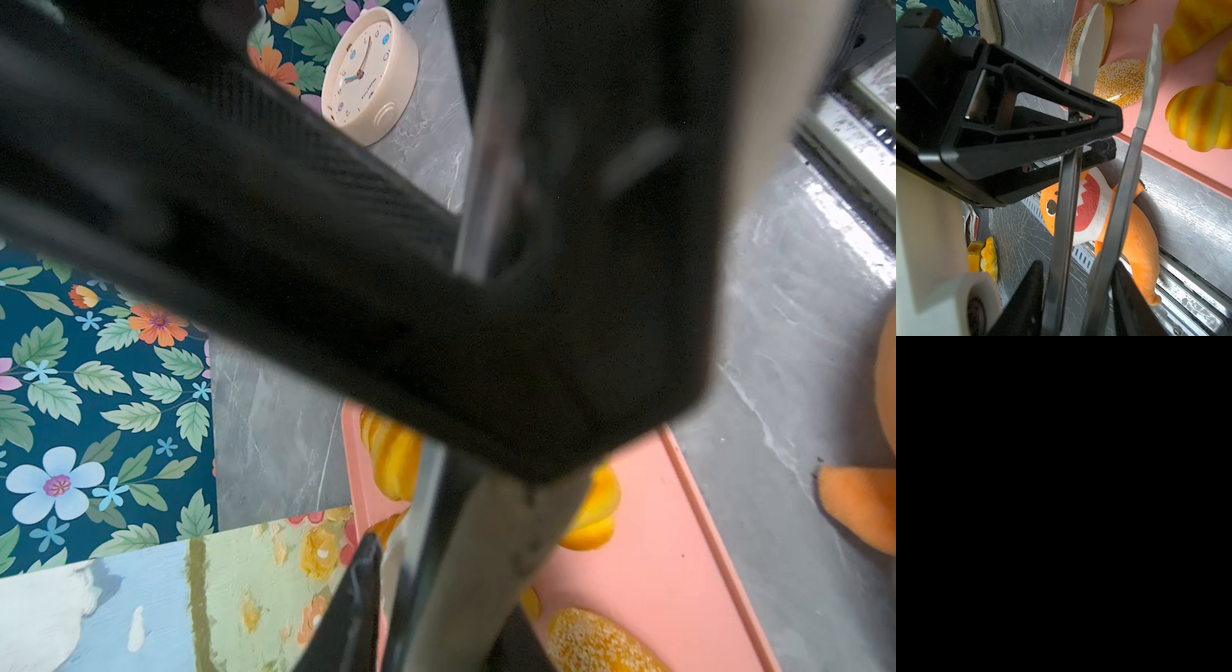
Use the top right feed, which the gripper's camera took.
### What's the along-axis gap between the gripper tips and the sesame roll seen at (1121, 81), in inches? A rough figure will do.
8 in.

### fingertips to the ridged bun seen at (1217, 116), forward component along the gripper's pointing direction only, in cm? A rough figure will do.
12 cm.

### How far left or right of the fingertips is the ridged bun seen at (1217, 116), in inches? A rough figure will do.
Right 6 in.

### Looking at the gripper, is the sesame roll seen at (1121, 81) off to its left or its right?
Right.

